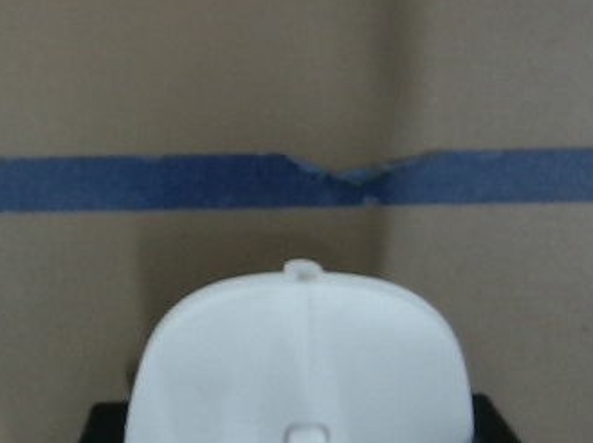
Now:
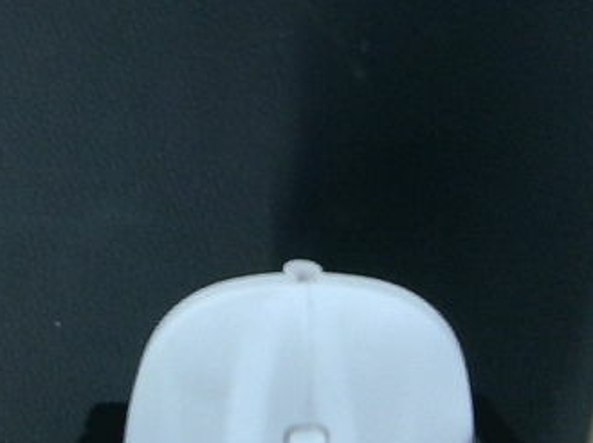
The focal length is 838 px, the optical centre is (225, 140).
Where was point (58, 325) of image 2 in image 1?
out of view
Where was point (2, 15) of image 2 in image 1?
out of view
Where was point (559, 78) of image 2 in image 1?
out of view
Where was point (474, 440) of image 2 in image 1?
on the gripper
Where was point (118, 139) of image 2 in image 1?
out of view
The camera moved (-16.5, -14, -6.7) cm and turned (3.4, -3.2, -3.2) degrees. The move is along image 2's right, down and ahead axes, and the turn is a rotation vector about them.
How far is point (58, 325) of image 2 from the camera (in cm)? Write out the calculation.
Match in image 1: out of view, so can't triangulate
Depth ≈ 18.9 cm
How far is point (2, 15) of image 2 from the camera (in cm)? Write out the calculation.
Match in image 1: out of view, so can't triangulate
Depth ≈ 17.4 cm
